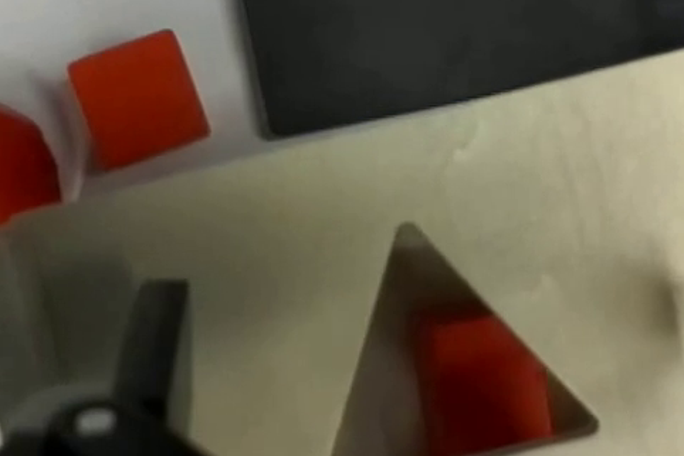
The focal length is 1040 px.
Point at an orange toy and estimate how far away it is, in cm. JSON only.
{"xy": [134, 83], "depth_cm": 27.1}
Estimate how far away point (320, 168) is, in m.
0.171
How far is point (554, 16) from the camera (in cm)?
29.4
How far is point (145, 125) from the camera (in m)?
0.274
